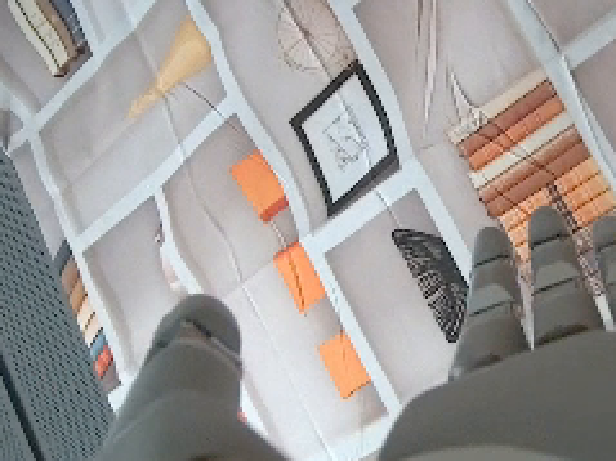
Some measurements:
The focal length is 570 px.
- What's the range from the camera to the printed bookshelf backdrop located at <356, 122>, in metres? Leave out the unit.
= 0.566
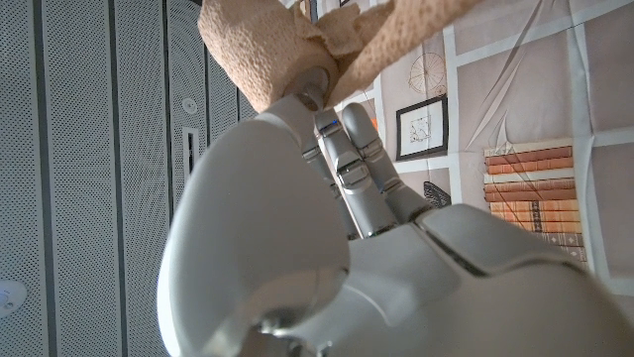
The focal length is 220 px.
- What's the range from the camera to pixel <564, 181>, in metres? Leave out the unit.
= 0.325
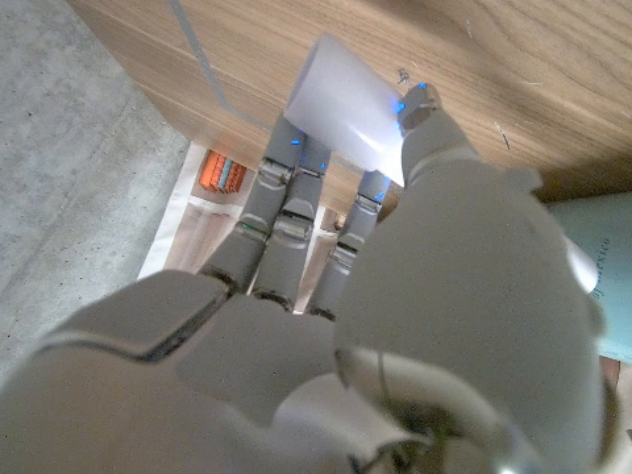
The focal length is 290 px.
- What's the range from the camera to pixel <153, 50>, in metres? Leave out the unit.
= 0.461
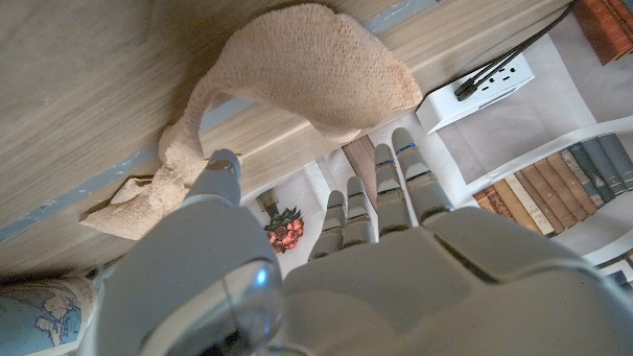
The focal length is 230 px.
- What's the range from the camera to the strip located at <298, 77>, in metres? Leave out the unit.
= 0.125
